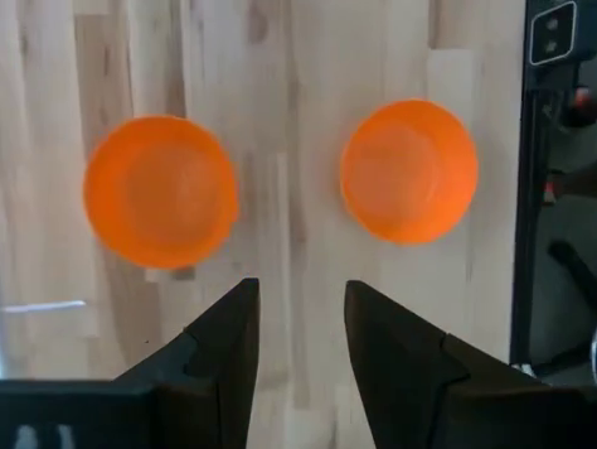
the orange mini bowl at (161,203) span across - 11.7 cm.
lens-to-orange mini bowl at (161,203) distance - 36.2 cm.
